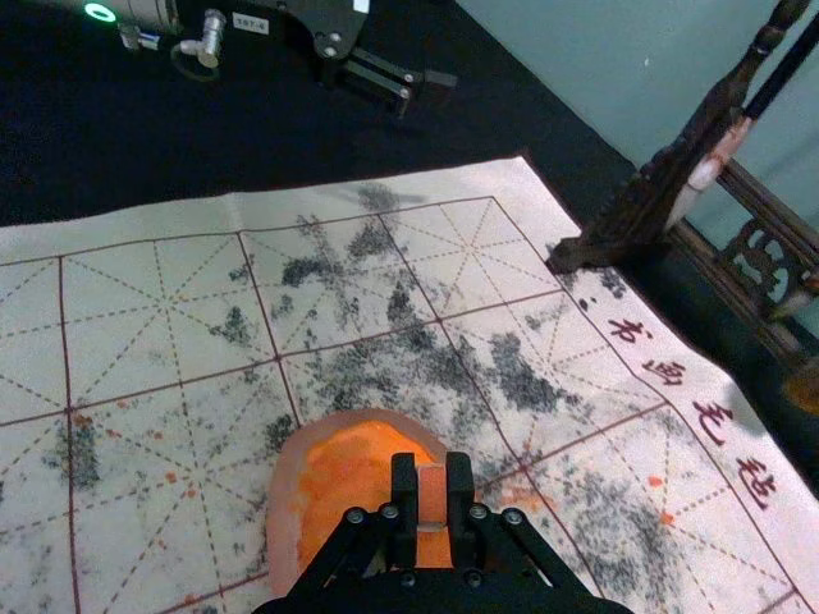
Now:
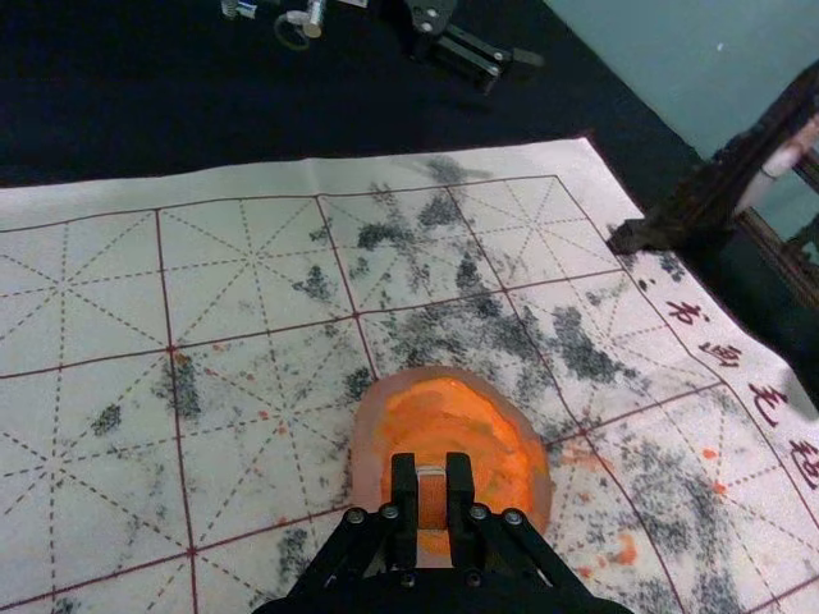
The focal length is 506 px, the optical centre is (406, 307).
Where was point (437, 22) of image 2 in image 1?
[340, 46]
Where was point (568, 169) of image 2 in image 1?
[505, 189]
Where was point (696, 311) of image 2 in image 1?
[639, 328]
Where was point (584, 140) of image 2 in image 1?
[520, 158]
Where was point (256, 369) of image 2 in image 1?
[165, 425]
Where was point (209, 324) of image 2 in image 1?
[114, 379]
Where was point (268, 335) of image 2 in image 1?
[180, 387]
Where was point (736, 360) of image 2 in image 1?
[680, 377]
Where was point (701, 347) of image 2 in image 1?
[645, 366]
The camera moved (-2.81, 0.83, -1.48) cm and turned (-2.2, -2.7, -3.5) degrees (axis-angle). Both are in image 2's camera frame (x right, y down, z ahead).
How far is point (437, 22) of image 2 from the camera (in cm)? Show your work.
Match in image 1: (340, 46)
Lens distortion: small
Without the rotation = (340, 46) rotated by (2.2, 2.7, 3.5) degrees = (380, 19)
Disparity in x = 380 - 437 = -57 px
Pixels from centre = 380 - 406 = -26 px
Depth = (focal length × move right - pixels from centre × move ahead) / disparity = (506 × (-2.81) - (-26) × (-1.48)) / (-57) = (-1421.86 - 38.48) / (-57) = -1460.34 / (-57) = 25.6 cm
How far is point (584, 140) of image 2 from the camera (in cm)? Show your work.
Match in image 1: (520, 158)
Lens distortion: small
Without the rotation = (520, 158) rotated by (2.2, 2.7, 3.5) degrees = (557, 143)
Disparity in x = 557 - 584 = -27 px
Pixels from centre = 557 - 406 = 151 px
Depth = (focal length × move right - pixels from centre × move ahead) / disparity = (506 × (-2.81) - 151 × (-1.48)) / (-27) = (-1421.86 - (-223.48)) / (-27) = -1198.38 / (-27) = 44.4 cm
